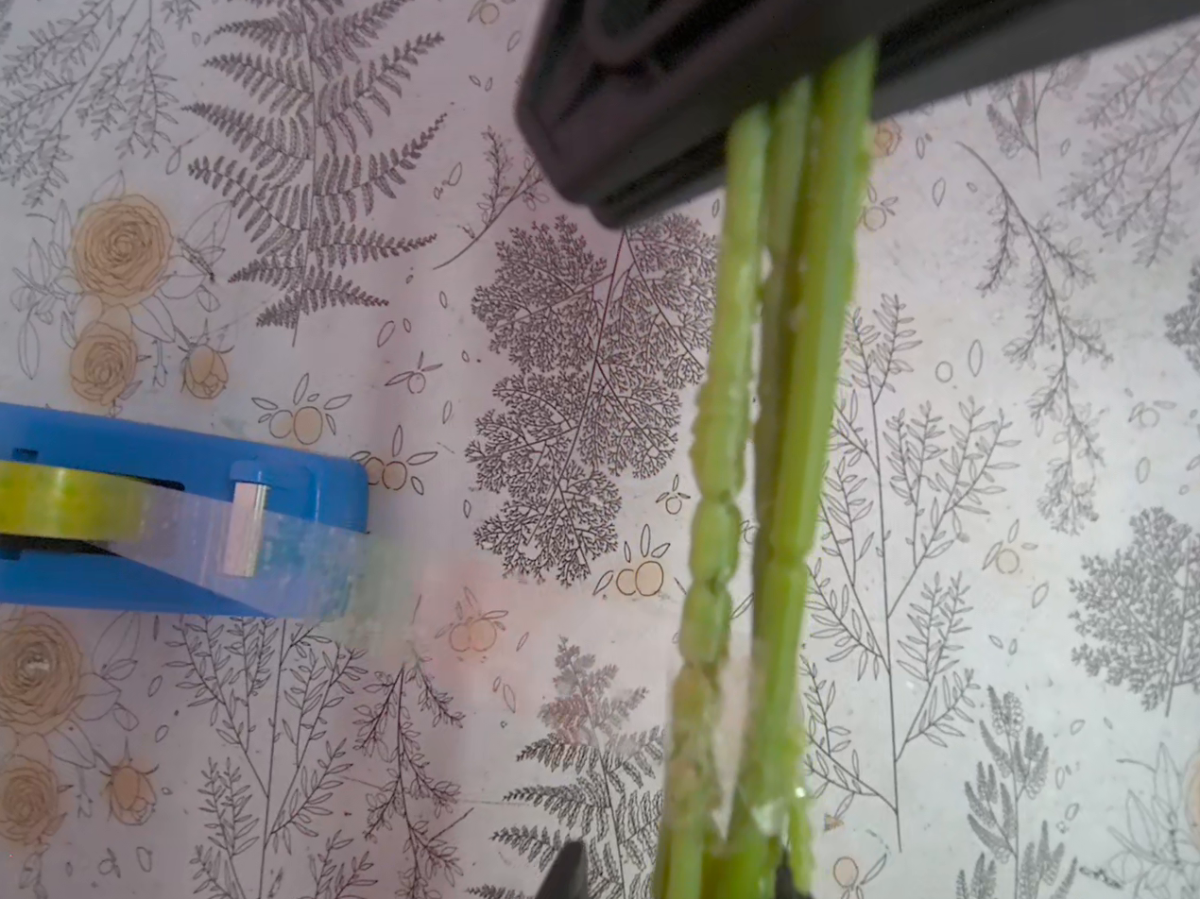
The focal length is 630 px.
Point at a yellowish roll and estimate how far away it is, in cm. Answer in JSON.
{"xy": [17, 499], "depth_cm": 16.6}
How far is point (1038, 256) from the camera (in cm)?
20.8
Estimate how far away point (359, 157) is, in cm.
22.6
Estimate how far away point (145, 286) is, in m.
0.227
